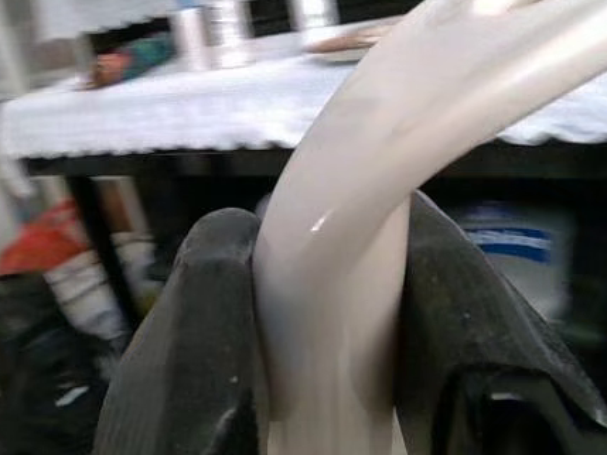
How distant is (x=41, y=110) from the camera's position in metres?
1.01

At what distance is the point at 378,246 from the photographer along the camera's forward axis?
0.06 m

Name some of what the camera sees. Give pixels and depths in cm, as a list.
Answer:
- dustpan handle (350,321): 6.8 cm

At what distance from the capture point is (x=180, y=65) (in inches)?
39.44

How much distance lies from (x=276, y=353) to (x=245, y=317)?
0.01m

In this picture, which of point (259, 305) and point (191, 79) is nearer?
point (259, 305)

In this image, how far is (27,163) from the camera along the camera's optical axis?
1.08 meters

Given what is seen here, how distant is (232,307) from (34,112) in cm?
109.1

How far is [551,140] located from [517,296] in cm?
62.1

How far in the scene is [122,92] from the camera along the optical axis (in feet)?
2.97

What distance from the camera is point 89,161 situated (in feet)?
3.23

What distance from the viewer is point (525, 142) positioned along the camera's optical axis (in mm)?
641

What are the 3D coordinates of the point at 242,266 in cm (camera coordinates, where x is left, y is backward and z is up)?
(0.7, -7.0, -0.5)

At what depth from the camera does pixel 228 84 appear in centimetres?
81.1

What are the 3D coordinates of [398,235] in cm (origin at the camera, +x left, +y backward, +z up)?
(-1.1, -6.6, -0.1)

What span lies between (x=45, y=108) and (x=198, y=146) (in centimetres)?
34.9

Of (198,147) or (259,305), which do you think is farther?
(198,147)
